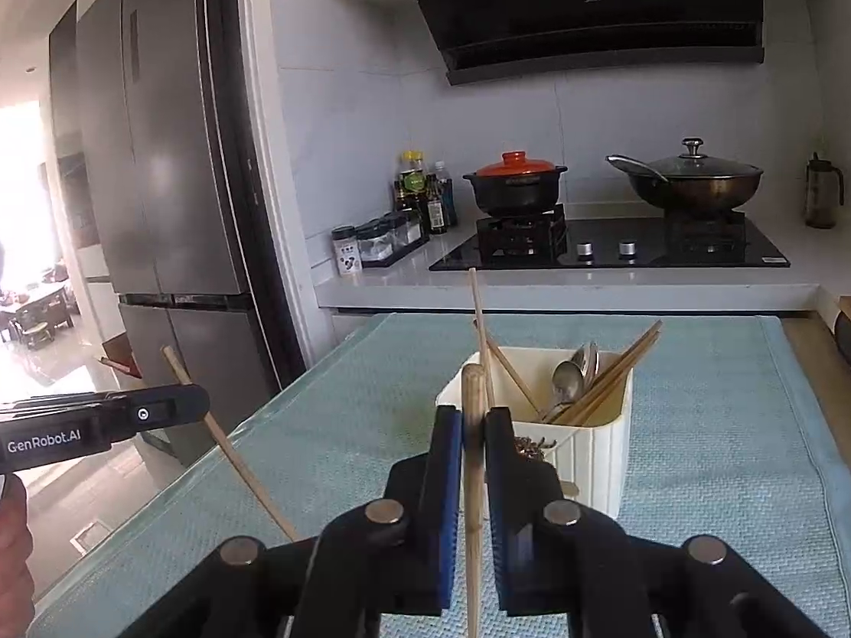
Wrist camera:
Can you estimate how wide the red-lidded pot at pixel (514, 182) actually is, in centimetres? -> approx. 20.6 cm
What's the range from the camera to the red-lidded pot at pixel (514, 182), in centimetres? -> approx. 103.0 cm
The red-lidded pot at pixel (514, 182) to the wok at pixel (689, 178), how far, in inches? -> approx. 15.1 in
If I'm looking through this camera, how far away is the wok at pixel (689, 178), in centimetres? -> approx. 83.3 cm
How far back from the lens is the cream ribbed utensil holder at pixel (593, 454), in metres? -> approx. 0.341 m
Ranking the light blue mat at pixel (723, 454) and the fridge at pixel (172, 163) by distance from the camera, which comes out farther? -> the fridge
